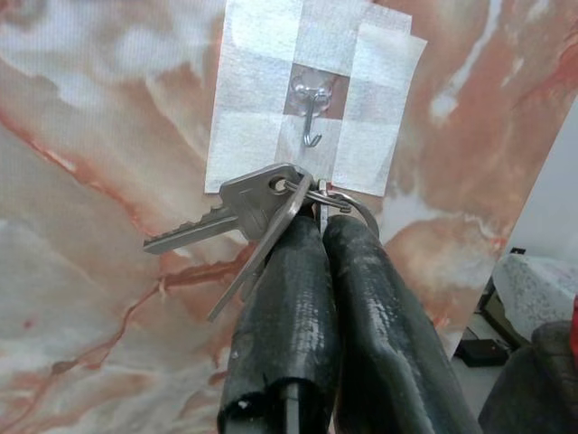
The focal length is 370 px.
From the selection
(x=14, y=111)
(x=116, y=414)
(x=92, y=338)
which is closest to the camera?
(x=14, y=111)

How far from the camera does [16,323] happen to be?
18.7 centimetres

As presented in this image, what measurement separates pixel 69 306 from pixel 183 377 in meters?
0.08

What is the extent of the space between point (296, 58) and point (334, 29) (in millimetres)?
22

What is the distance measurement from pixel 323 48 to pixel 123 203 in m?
0.12

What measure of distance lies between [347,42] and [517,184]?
0.15m

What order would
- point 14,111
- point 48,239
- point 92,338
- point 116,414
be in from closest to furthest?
1. point 14,111
2. point 48,239
3. point 92,338
4. point 116,414

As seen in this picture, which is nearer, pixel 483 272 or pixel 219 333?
pixel 219 333

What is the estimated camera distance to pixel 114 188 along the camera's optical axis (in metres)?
0.17

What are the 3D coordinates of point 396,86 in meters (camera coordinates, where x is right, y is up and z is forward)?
(0.056, 0.064, 0.187)

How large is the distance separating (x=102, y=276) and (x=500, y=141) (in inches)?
9.37

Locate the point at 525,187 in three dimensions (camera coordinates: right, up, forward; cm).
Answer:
(15.5, 1.4, 23.3)

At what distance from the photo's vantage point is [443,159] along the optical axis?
0.21 meters

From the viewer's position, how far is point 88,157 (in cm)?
16.4

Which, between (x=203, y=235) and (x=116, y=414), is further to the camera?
(x=116, y=414)

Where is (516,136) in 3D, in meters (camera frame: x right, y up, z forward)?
(0.138, 0.044, 0.217)

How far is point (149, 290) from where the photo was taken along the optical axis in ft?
0.65

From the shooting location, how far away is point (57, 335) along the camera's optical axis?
19.5 centimetres

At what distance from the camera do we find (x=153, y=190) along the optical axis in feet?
0.58

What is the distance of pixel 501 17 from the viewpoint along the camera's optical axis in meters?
0.19

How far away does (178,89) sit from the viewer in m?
0.16
